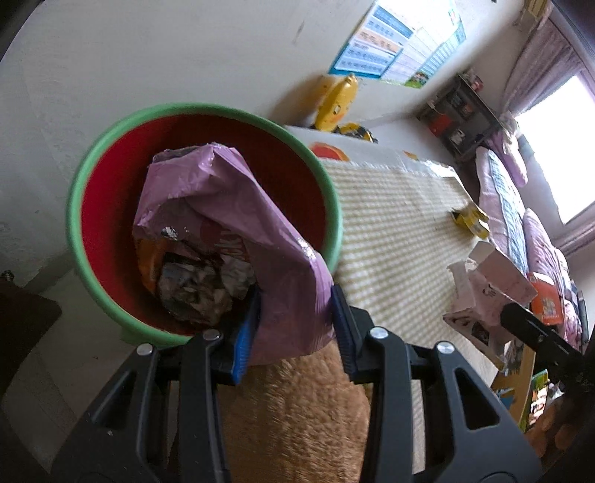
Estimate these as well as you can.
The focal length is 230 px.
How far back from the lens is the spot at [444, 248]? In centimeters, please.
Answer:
33.5 cm
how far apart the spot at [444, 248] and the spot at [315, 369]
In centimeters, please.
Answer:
30.9 cm
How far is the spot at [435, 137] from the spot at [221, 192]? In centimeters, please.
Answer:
261.4 cm
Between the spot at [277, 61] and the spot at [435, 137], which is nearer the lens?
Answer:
the spot at [277, 61]
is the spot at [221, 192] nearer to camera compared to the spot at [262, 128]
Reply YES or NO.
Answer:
YES
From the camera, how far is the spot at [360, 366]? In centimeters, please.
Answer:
6.4 cm
